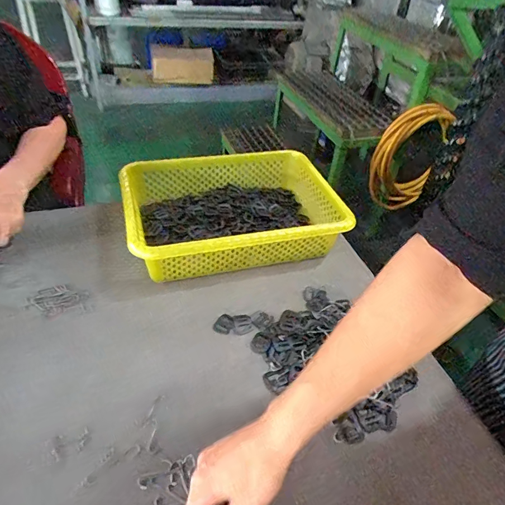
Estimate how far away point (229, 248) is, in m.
0.641
